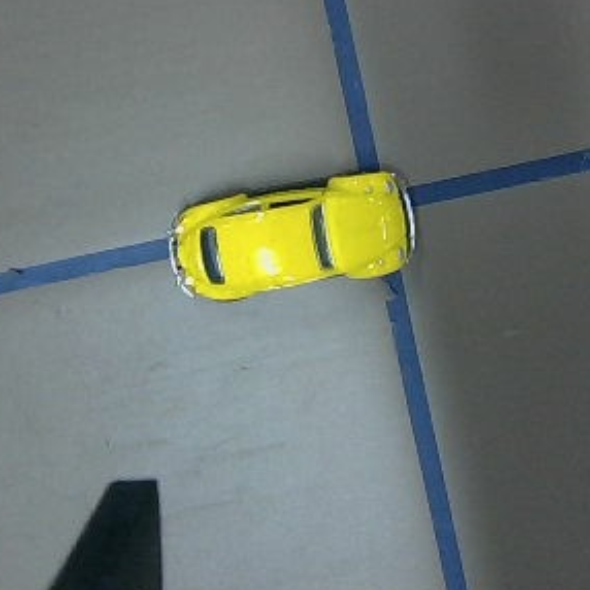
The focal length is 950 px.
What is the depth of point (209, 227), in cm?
42.3
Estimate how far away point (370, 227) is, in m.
0.423
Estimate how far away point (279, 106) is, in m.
0.447
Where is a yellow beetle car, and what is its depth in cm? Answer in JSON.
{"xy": [244, 244], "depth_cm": 41.8}
